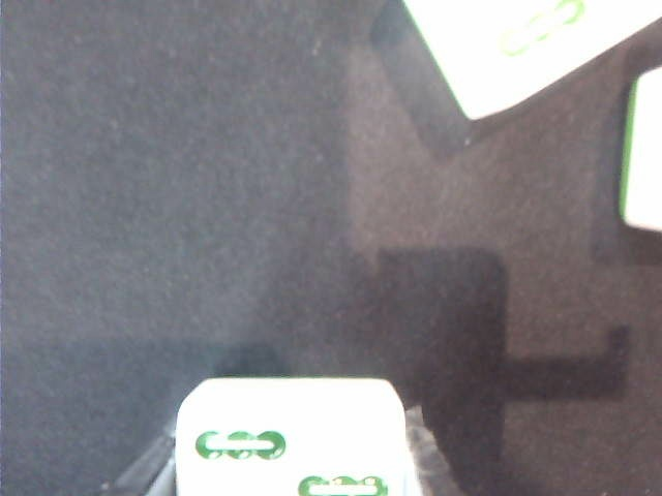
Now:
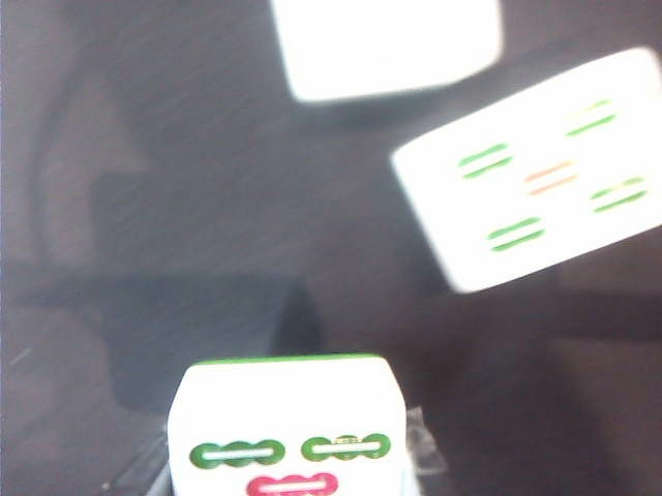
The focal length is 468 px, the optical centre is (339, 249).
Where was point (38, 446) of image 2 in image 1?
[5, 428]
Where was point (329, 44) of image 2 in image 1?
out of view
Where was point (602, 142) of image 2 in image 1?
out of view
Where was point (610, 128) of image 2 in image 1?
out of view
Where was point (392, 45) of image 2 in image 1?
out of view
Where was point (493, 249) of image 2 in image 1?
[532, 41]
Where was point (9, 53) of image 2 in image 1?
out of view
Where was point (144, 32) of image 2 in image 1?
out of view
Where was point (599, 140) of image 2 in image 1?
out of view
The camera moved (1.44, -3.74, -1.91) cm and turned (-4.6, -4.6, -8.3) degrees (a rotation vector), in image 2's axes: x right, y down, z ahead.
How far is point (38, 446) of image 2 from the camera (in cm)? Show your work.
Same point in image 1: (5, 428)
Lens distortion: small
Without the rotation = (5, 428) rotated by (4.6, 4.6, 8.3) degrees = (48, 335)
Shift in y = 335 − 446 = -111 px
Pixels from centre = 335 − 249 = 86 px
Depth = (focal length × move down − pixels from centre × move ahead) / shift = (468 × (-3.74) − 86 × (-1.91)) / (-111) = (-1750.32 − (-164.26)) / (-111) = -1586.06 / (-111) = 14.3 cm
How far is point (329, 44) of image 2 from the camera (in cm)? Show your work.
Same point in image 1: out of view, so can't triangulate
Depth ≈ 11.0 cm
